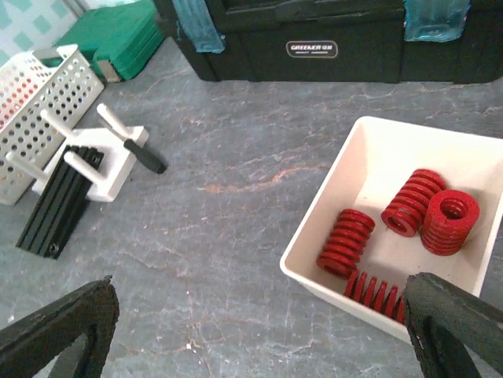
From the fingertips, the distance to the black toolbox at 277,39 comes to 326 mm.
From the fingertips, the distance to the white tray at 380,155 comes to 215 mm.
From the fingertips, the distance to the red spool at 453,213 comes to 188 mm.
From the fingertips, the distance to the large spring at 402,216 comes to 182 mm.
